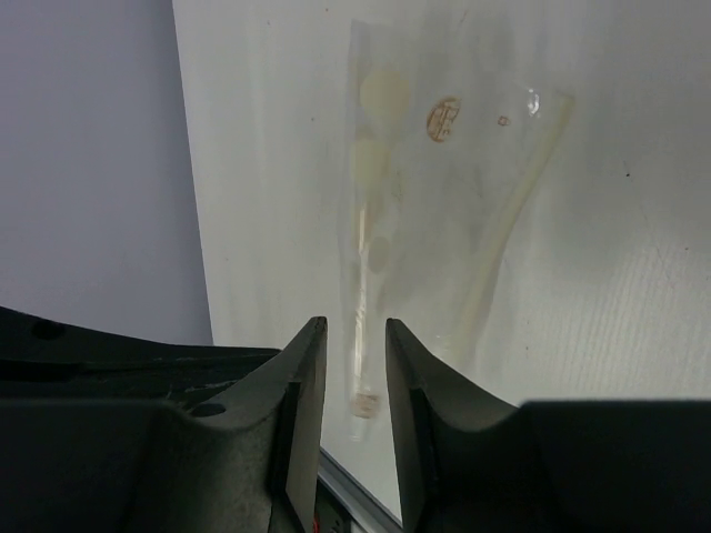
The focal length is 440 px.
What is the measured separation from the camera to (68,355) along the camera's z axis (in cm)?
13.6

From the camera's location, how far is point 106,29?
1.801 ft

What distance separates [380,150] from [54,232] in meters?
0.494

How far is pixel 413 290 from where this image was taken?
311 mm

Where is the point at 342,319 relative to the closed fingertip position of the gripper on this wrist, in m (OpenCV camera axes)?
(-0.014, 0.024, 0.242)

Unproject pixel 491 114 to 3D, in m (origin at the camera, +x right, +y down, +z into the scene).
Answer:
(0.071, -0.085, 0.235)

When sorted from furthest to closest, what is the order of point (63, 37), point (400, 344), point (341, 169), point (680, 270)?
1. point (63, 37)
2. point (341, 169)
3. point (680, 270)
4. point (400, 344)

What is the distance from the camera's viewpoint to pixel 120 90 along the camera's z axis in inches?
22.64

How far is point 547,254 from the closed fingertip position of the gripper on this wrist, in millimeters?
129

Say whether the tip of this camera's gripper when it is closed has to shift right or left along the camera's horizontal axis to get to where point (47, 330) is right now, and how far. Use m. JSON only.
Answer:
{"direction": "left", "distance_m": 0.101}

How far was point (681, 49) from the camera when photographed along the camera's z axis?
16.6 cm

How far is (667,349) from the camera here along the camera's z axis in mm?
191

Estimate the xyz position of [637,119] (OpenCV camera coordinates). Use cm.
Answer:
(11.7, -6.4, 18.2)

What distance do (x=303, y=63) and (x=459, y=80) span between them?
0.541 feet

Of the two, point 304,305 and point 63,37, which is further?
point 63,37

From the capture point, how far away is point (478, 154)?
0.809 ft

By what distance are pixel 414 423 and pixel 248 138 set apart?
443mm

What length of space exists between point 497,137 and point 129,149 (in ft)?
1.789

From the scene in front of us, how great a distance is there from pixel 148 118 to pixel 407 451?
65.2 cm

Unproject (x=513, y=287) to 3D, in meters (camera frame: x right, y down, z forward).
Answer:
(0.087, 0.009, 0.246)

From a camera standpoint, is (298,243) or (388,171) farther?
(298,243)

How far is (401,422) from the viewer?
9.5 centimetres

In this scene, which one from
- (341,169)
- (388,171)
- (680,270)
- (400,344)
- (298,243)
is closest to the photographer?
(400,344)

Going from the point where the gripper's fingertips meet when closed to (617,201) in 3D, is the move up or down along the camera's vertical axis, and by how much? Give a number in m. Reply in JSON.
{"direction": "up", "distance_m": 0.051}

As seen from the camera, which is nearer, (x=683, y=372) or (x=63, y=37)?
(x=683, y=372)

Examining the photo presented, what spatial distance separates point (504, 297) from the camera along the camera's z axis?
9.92 inches

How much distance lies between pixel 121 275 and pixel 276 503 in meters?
0.663
